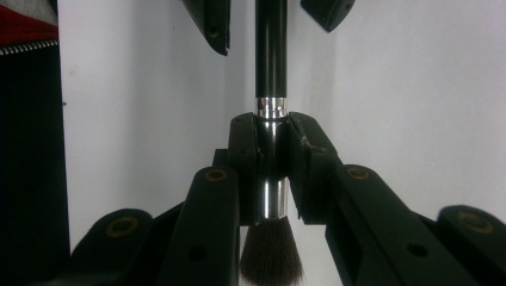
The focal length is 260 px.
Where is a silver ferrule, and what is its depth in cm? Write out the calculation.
Location: (271, 109)
Opposite edges: (255, 108), (287, 108)
Apparent size = 287 − 255 = 32 px
True size ≈ 1.0 cm
Depth = focal length × true size ÷ apparent size = 260 × 1.0 ÷ 32 = 8.1 cm
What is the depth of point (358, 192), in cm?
6.3
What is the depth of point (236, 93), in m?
0.157
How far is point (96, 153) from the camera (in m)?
0.161
